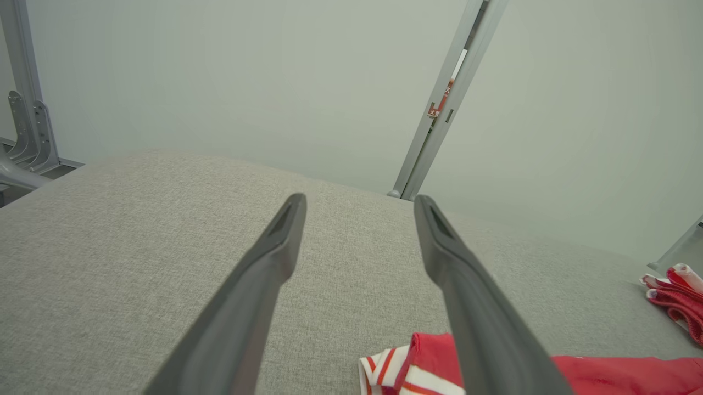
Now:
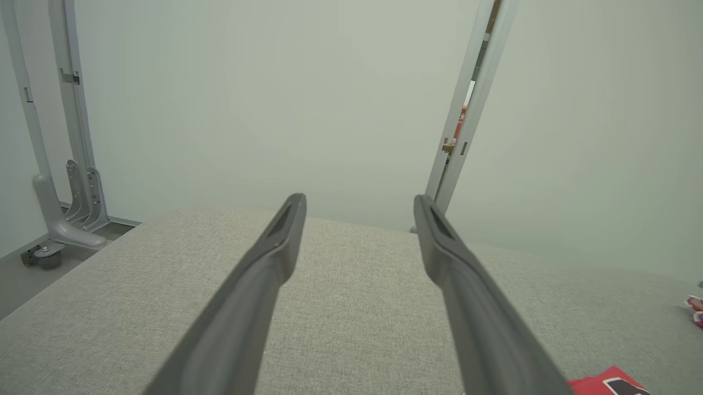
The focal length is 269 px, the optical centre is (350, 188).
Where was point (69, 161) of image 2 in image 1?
[12, 92]
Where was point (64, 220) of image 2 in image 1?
[7, 159]
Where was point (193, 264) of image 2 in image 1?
[146, 207]
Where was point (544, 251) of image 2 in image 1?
[511, 225]
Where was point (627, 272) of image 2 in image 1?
[589, 249]
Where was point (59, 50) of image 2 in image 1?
out of view
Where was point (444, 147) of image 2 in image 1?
[428, 115]
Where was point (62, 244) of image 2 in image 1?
[6, 185]
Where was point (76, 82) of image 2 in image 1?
out of view
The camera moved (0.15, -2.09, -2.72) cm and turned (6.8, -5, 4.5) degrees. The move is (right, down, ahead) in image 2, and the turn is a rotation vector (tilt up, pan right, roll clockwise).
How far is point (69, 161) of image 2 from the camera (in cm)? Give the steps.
In image 1: (12, 92)
Lens distortion: too large to triangulate
Estimated depth ≈ 77.3 cm
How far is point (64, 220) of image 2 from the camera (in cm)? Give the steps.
In image 1: (7, 159)
Lens distortion: too large to triangulate
Estimated depth ≈ 71.7 cm
